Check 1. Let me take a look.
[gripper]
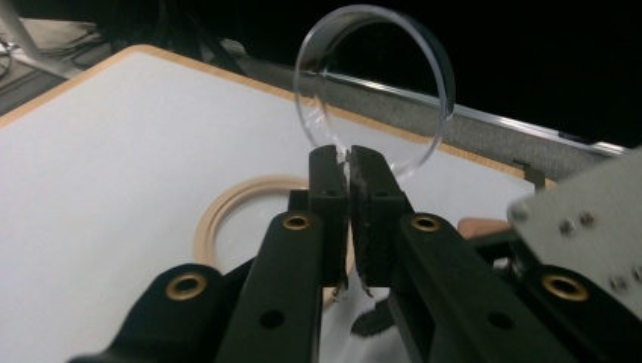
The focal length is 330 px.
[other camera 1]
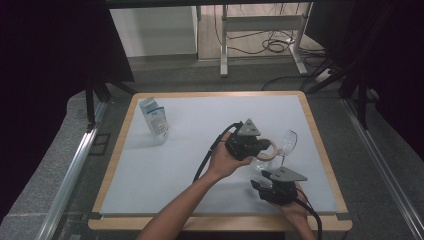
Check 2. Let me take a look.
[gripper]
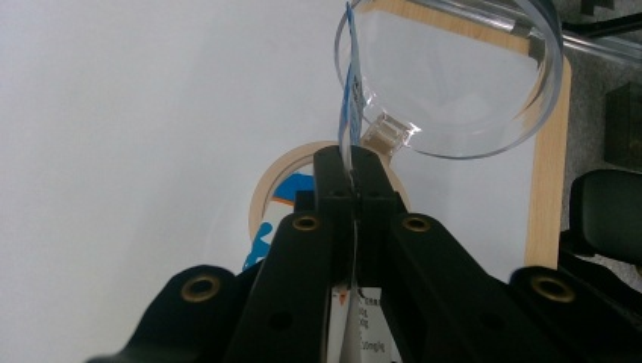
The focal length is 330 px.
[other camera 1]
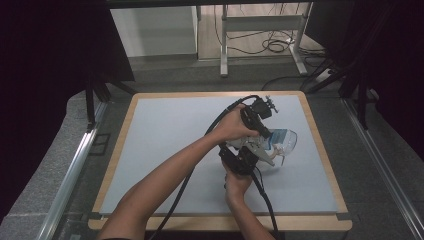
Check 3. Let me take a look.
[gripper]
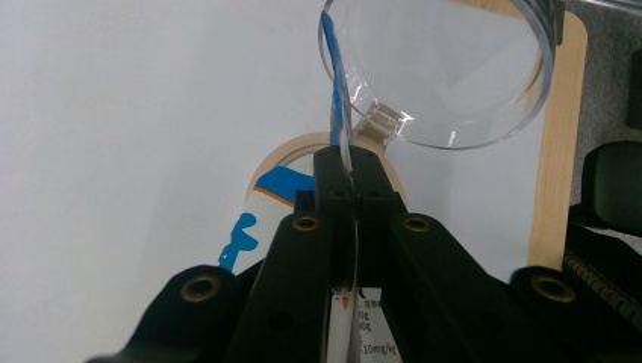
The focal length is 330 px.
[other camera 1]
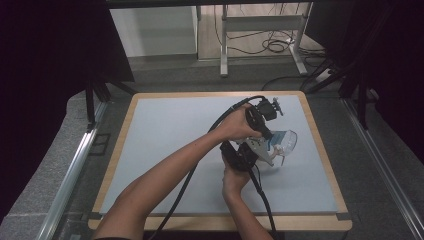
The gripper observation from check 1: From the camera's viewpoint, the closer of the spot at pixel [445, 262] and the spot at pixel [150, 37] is the spot at pixel [445, 262].
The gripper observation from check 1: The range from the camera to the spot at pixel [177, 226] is 27 cm.
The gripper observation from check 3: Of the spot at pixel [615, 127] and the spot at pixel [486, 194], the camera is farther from the spot at pixel [615, 127].
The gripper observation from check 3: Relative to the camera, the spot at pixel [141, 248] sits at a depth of 24 cm.
